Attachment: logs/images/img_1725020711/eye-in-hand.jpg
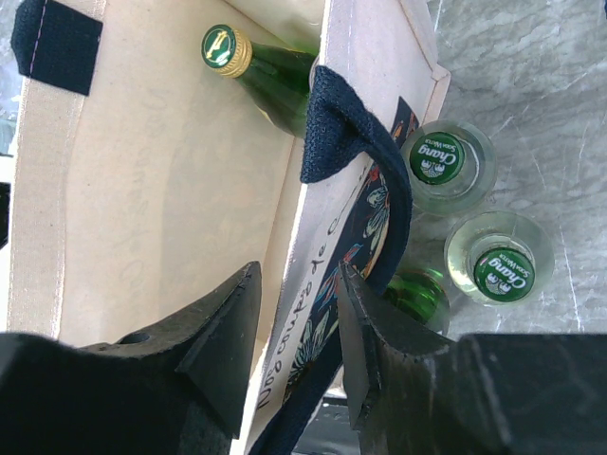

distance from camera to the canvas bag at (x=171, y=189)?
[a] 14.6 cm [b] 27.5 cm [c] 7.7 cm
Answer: b
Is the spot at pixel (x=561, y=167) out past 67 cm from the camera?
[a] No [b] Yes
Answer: a
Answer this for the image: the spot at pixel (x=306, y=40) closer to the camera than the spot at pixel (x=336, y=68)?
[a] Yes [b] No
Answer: b
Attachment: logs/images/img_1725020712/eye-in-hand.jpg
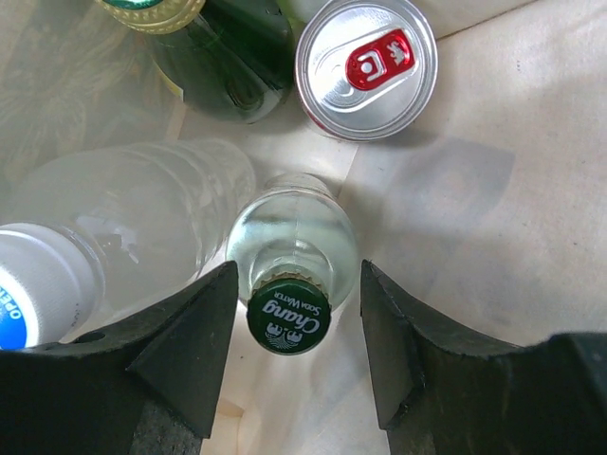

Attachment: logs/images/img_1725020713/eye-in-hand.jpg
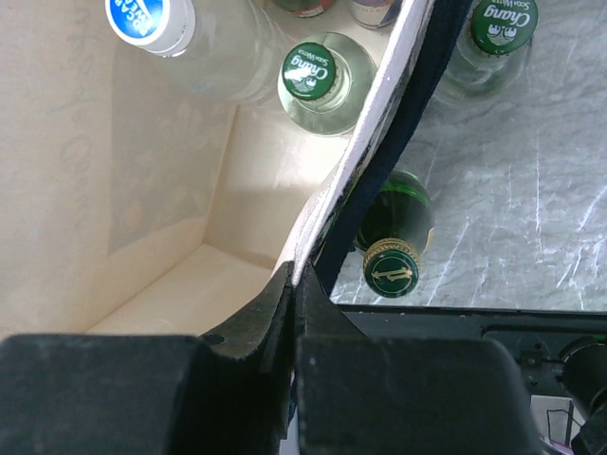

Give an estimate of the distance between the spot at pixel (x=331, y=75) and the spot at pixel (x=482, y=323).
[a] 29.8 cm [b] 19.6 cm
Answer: a
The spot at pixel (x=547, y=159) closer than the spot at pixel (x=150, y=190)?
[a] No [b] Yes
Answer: a
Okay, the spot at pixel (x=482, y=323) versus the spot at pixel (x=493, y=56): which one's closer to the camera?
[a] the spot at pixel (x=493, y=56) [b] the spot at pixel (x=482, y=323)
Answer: a
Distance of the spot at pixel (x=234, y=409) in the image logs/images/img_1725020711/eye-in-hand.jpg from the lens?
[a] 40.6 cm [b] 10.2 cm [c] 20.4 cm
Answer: b
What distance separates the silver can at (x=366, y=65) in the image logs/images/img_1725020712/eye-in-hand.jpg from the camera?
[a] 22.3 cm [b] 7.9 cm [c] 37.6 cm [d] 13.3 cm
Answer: d
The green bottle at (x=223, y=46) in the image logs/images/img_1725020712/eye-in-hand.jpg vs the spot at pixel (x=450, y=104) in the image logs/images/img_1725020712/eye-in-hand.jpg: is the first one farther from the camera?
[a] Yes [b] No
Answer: b
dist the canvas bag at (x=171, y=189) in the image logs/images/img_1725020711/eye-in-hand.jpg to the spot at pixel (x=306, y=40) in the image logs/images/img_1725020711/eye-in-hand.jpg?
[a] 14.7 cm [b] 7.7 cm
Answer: a
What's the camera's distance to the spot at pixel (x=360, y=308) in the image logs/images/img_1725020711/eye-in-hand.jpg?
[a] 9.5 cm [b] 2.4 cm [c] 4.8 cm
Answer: a
